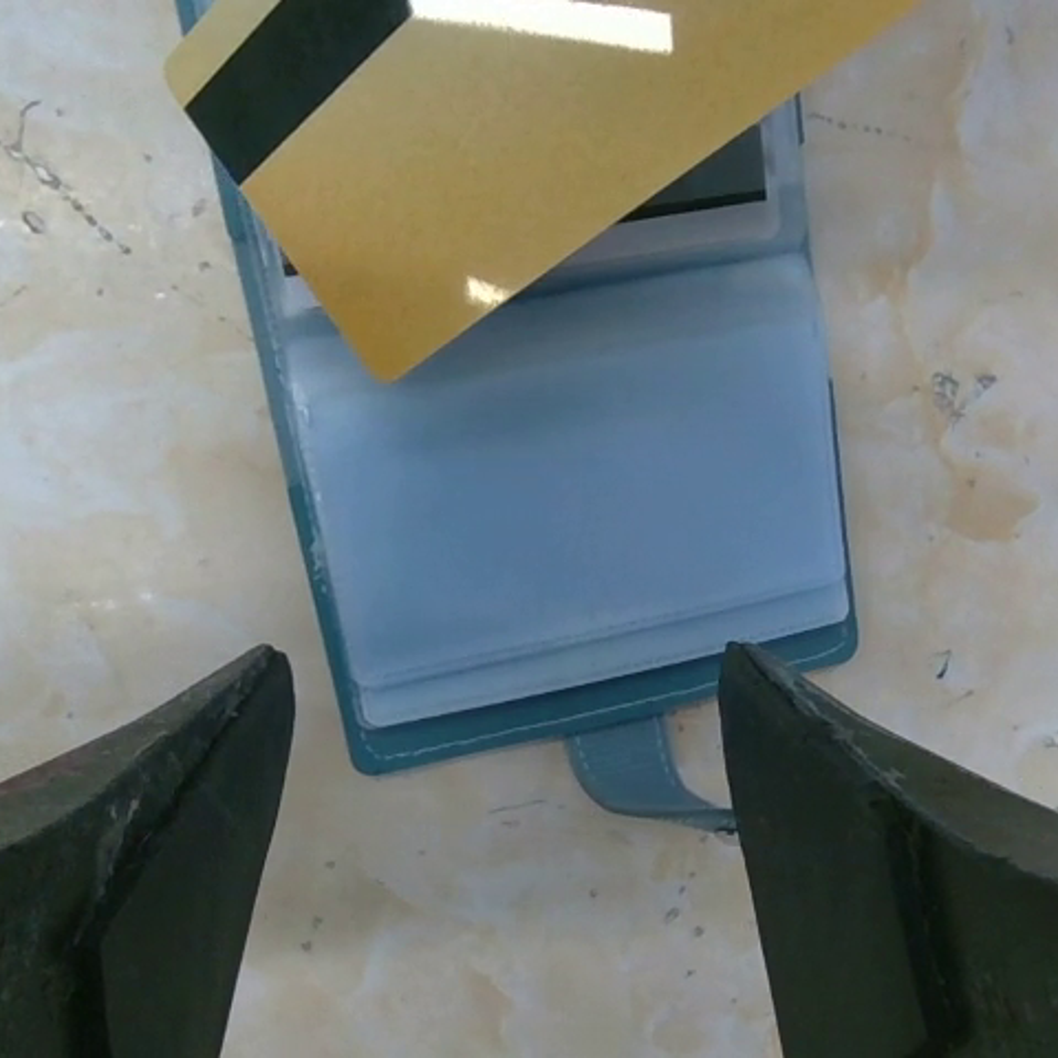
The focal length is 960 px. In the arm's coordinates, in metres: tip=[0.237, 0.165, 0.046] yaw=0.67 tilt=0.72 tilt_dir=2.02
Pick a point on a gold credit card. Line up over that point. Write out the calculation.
Gold credit card: at (441, 133)
Where the gripper would land: (479, 625)
Gap right in the picture: about -0.010 m
Gap up in the picture: about 0.076 m
Picture right, in the arm's axes = (cos(yaw), sin(yaw)) = (cos(0.67), sin(0.67)) = (0.784, 0.621)
Picture up, in the arm's axes = (-sin(yaw), cos(yaw)) = (-0.621, 0.784)
Move = gap right * picture right + gap up * picture up = -0.010 * (0.784, 0.621) + 0.076 * (-0.621, 0.784) = (-0.055, 0.053) m
Target = tip + move = (0.237, 0.165) + (-0.055, 0.053) = (0.182, 0.218) m
Length of the move = sqrt((-0.055)^2 + 0.053^2) = 0.076 m
Lined up to begin with (within 0.02 m)? 0.076 >= 0.02, so no
